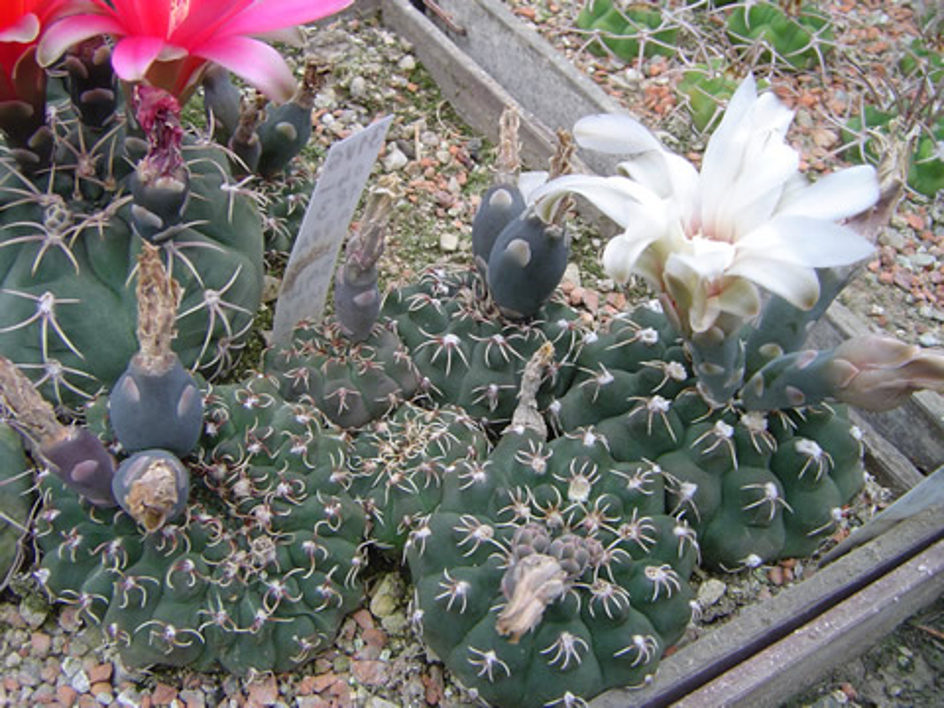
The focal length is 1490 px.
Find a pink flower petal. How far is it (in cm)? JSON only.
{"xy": [252, 63], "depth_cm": 31.0}
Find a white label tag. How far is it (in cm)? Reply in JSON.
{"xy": [325, 229], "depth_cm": 36.5}
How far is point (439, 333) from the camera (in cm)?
36.7
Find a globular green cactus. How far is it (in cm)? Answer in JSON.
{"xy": [221, 545], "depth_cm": 32.0}
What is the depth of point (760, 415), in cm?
34.3
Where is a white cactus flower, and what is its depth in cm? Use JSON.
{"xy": [720, 211], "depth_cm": 31.1}
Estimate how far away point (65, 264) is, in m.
0.333
